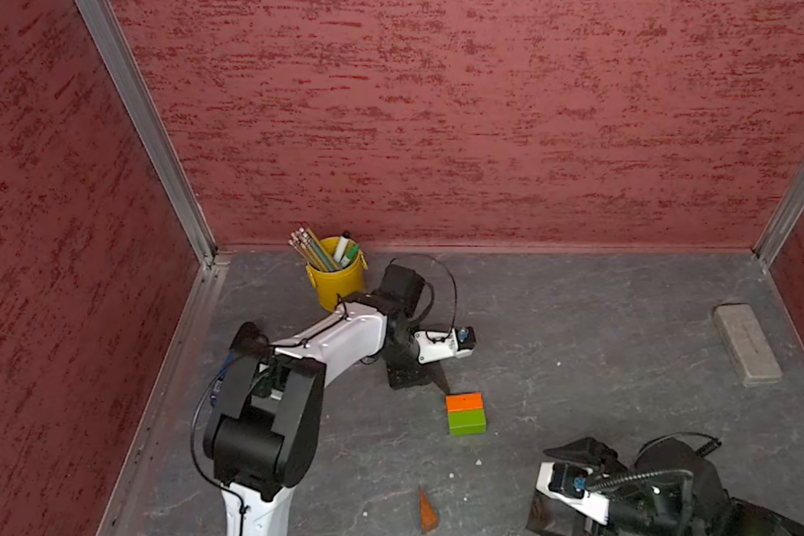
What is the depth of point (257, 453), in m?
0.552
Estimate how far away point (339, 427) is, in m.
0.977
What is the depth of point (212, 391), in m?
0.977
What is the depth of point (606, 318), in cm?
112.9
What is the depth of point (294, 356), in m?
0.586
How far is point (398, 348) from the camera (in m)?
0.857
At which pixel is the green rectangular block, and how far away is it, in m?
(460, 424), 0.943 m
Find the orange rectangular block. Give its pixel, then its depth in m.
(461, 401), 0.977 m
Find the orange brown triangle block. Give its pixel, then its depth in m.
(430, 518), 0.853 m
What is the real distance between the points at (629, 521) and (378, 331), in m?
0.362
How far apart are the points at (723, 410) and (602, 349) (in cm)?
22.7
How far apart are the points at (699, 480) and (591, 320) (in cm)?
59.0
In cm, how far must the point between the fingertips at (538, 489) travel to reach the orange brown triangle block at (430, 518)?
19.9
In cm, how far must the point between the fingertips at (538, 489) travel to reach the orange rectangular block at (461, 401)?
26.7
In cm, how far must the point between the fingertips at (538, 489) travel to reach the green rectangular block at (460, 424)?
23.0
